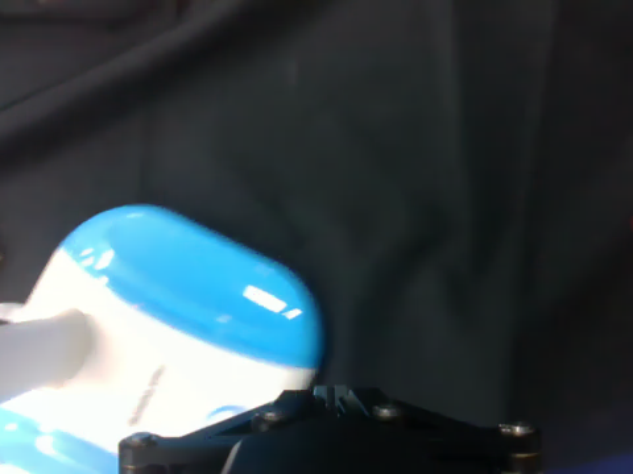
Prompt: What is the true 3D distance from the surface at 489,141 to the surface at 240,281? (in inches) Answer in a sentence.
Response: The distance from the surface at 489,141 to the surface at 240,281 is 6.6 inches.

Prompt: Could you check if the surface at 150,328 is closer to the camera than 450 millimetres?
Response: Yes

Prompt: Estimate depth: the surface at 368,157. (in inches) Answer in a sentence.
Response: The estimated depth of the surface at 368,157 from the camera is 13.8 inches.

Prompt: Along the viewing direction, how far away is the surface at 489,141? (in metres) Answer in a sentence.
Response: The camera is separated from the surface at 489,141 by 0.352 metres.

